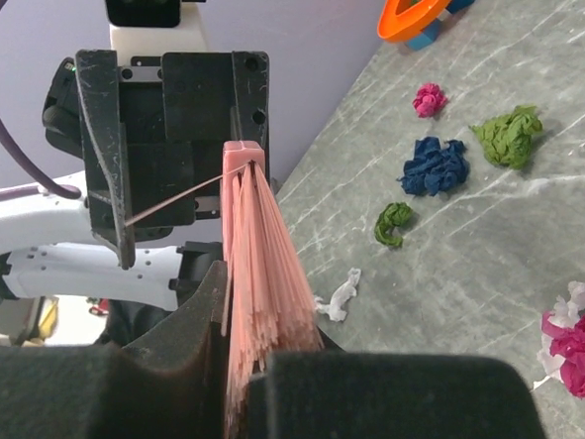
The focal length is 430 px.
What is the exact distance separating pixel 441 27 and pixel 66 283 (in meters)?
0.538

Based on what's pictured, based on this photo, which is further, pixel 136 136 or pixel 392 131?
pixel 392 131

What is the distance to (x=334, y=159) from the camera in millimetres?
624

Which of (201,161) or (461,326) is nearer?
(201,161)

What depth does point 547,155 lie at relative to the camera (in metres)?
0.337

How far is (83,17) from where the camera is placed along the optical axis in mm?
576

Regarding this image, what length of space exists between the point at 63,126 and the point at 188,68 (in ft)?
0.407

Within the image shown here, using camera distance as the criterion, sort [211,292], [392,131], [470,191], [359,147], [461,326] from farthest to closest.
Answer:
[359,147] → [392,131] → [470,191] → [461,326] → [211,292]

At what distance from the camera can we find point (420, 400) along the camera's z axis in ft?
0.105

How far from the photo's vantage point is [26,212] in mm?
386

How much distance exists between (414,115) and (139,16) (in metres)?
0.350

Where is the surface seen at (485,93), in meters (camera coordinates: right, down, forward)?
(0.183, -0.120, 0.420)

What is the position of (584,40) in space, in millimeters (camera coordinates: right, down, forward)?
(230, -142, 351)

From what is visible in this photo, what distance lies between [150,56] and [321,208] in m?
0.386

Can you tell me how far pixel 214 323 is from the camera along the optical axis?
9.0 cm

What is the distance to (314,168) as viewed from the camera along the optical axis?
26.19 inches

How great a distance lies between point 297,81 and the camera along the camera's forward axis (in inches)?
27.03

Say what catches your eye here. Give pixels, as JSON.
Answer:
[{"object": "pink hand brush", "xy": [258, 249]}]
